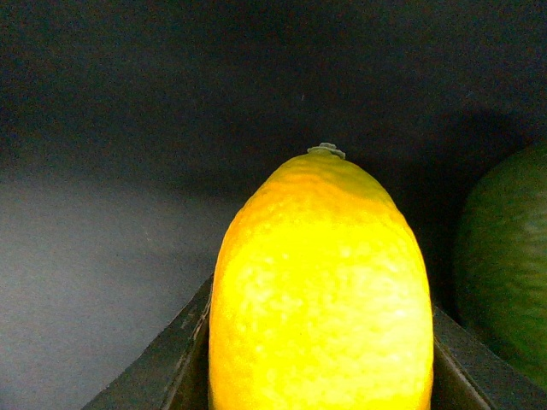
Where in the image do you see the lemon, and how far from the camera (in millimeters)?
(320, 290), 61 millimeters

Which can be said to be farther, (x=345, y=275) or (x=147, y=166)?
(x=147, y=166)

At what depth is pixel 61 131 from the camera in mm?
121

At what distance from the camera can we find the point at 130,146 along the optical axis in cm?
12.2

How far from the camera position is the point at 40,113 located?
0.120 metres

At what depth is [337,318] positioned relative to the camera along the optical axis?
0.198 feet

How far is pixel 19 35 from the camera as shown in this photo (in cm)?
11.9

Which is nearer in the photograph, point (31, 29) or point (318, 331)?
point (318, 331)

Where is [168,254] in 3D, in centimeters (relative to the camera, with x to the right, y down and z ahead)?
(-3.8, 1.6, 12.2)

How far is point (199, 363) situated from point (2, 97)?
0.118m

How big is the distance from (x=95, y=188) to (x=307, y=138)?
78 millimetres

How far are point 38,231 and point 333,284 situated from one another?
0.112 meters

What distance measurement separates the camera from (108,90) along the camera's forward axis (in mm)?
120

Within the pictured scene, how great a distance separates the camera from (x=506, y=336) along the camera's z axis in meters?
0.083

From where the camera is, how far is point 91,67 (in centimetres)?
11.9

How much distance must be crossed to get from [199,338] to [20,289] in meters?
0.090

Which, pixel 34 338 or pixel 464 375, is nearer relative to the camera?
pixel 464 375

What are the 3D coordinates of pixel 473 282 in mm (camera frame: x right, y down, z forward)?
(56, 20, 94)
